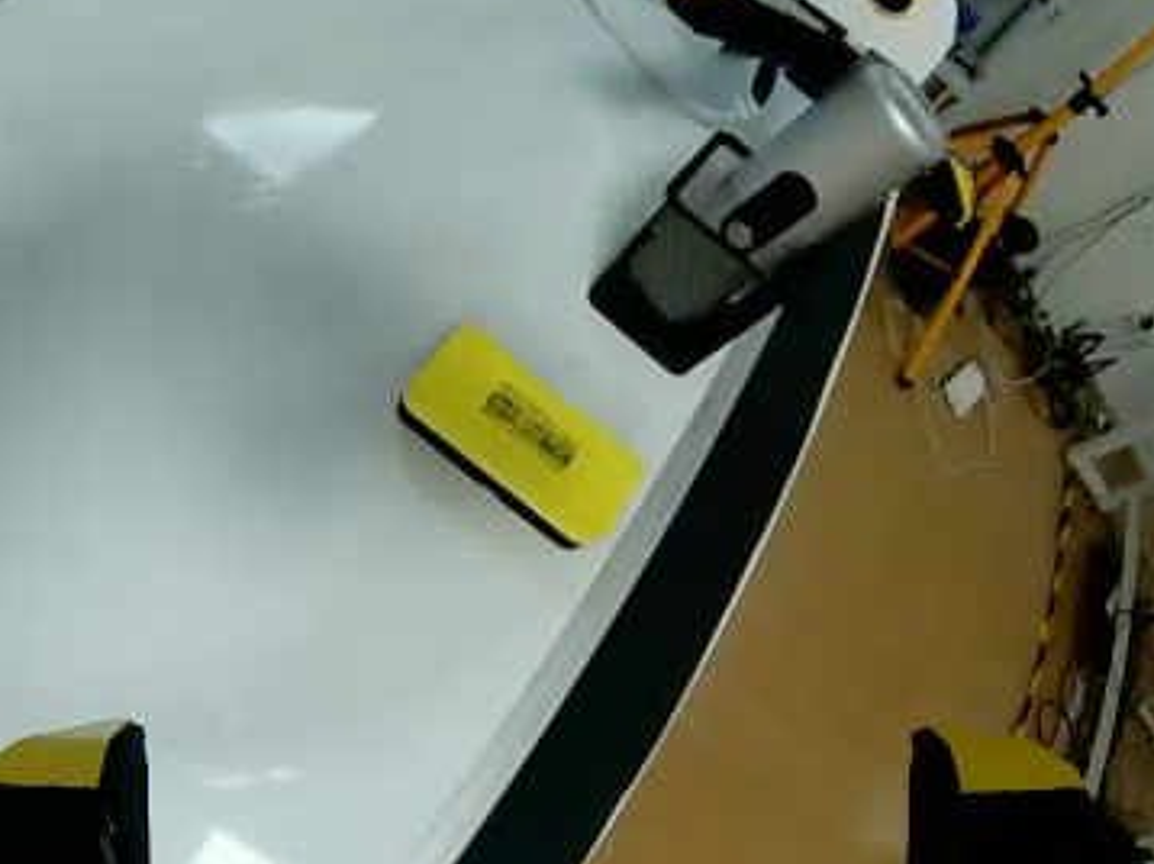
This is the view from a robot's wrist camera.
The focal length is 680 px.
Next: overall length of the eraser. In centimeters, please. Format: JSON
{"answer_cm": 11.2}
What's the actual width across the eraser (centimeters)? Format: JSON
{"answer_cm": 5.2}
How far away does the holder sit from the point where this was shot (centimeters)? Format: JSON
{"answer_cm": 32.5}
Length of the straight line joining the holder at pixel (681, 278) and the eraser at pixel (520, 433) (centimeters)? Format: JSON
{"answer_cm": 11.3}
